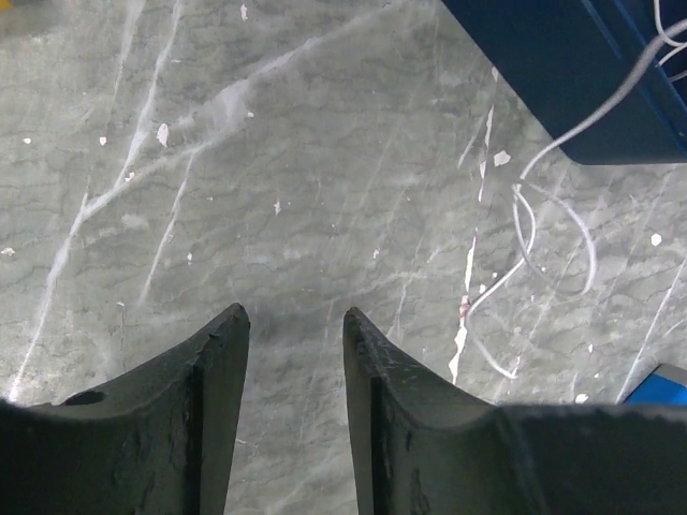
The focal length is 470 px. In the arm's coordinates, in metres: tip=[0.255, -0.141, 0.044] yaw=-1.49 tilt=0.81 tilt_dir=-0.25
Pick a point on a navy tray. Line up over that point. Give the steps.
Navy tray: at (563, 47)
Spot straight below the gripper: (266, 292)
Offset right in the picture ~ 0.099 m
Offset up in the picture ~ 0.093 m
Picture right, in the arm's axes = (cos(yaw), sin(yaw)) = (cos(-1.49), sin(-1.49)) = (0.081, -0.997)
Picture up, in the arm's axes = (-sin(yaw), cos(yaw)) = (0.997, 0.081)
Move = offset right * picture right + offset up * picture up = 0.099 * (0.081, -0.997) + 0.093 * (0.997, 0.081) = (0.101, -0.091) m
Target = tip + move = (0.255, -0.141) + (0.101, -0.091) = (0.356, -0.232) m
Length of the move = sqrt(0.101**2 + (-0.091)**2) = 0.136 m
Lined up to begin with (within 0.02 m)? 0.136 >= 0.02, so no
